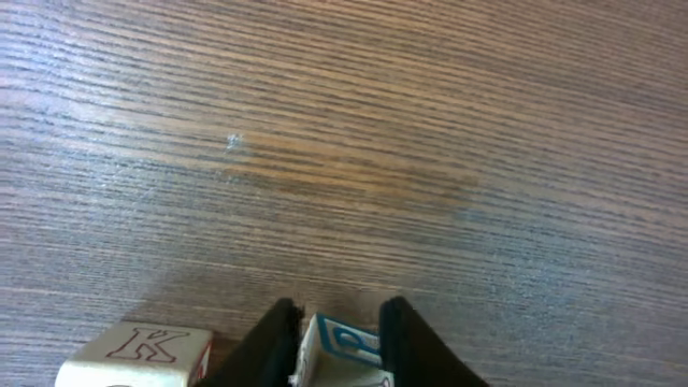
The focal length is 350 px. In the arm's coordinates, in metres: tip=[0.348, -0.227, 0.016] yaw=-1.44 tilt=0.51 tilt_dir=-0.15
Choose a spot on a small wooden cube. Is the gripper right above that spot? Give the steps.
Small wooden cube: at (346, 346)
Where the gripper would land: (330, 292)
Error right in the picture ≈ 0.003 m
Error up in the picture ≈ -0.010 m
Picture right, in the arm's axes = (cos(yaw), sin(yaw)) = (cos(-1.44), sin(-1.44)) = (0.130, -0.991)
Picture up, in the arm's axes = (-sin(yaw), cos(yaw)) = (0.991, 0.130)
Move = error right · picture right + error up · picture up = 0.003 · (0.130, -0.991) + (-0.010) · (0.991, 0.130) = (-0.010, -0.004) m
Target = tip + move = (0.348, -0.227) + (-0.010, -0.004) = (0.338, -0.231) m
Length of the move = √((-0.010)² + (-0.004)²) = 0.011 m
Lined up (within 0.02 m)? 0.011 < 0.02, so yes
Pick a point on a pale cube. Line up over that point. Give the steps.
Pale cube: at (141, 349)
Where the gripper would land: (330, 292)
Error right in the picture ≈ -0.054 m
Error up in the picture ≈ -0.010 m
Picture right, in the arm's axes = (cos(yaw), sin(yaw)) = (cos(-1.44), sin(-1.44)) = (0.130, -0.991)
Picture up, in the arm's axes = (-sin(yaw), cos(yaw)) = (0.991, 0.130)
Move = error right · picture right + error up · picture up = -0.054 · (0.130, -0.991) + (-0.010) · (0.991, 0.130) = (-0.017, 0.052) m
Target = tip + move = (0.348, -0.227) + (-0.017, 0.052) = (0.331, -0.175) m
Length of the move = √((-0.017)² + 0.052²) = 0.055 m
Lined up to begin with (within 0.02 m)? 0.055 ≥ 0.02, so no
